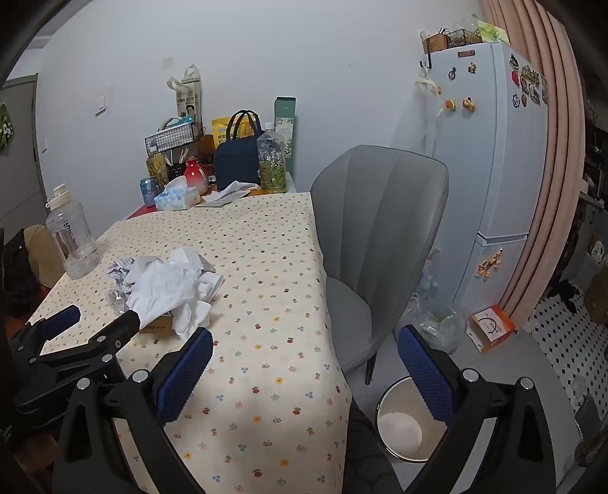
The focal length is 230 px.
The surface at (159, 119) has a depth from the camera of 824 millimetres.
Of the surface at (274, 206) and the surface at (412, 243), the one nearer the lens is the surface at (412, 243).
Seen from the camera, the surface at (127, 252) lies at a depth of 454 millimetres.
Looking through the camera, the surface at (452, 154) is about 829 millimetres away.
